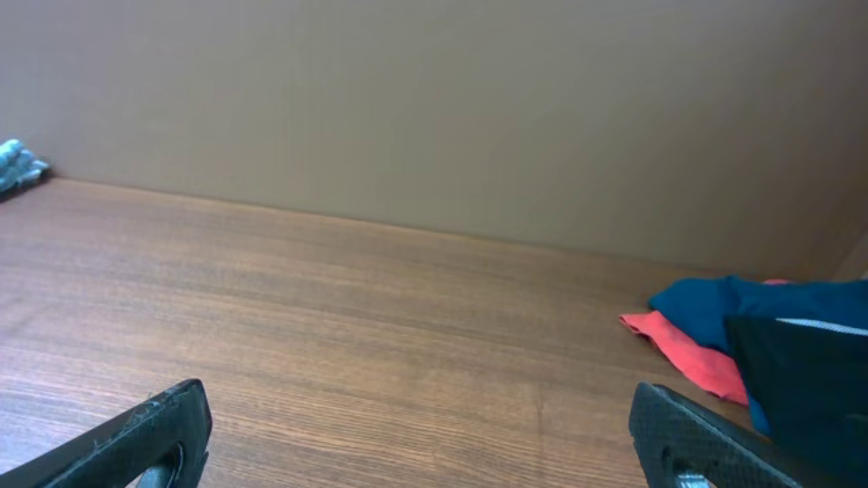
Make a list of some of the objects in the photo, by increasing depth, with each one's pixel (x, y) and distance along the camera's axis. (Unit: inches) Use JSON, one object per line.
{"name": "black cloth", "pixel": [810, 384], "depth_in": 13.0}
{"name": "red cloth", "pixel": [708, 369], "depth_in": 15.5}
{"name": "dark blue cloth", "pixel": [699, 308], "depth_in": 17.3}

